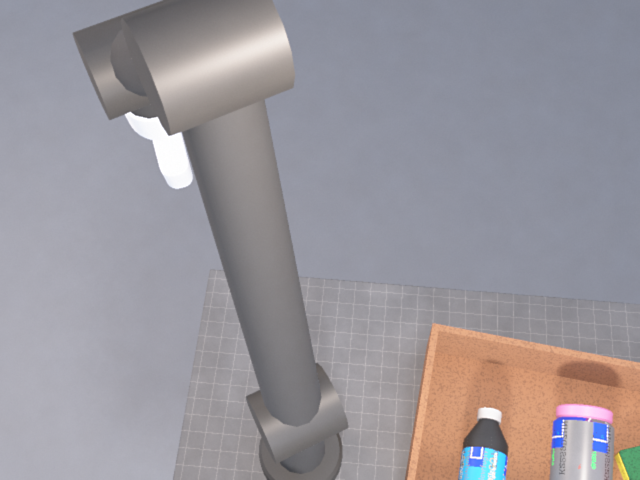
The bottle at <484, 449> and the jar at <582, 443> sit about 11.5 cm from each other.
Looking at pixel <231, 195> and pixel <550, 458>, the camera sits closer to pixel <231, 195>.
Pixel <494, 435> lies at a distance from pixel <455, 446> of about 6.7 cm.
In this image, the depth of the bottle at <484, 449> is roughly 103.5 cm.
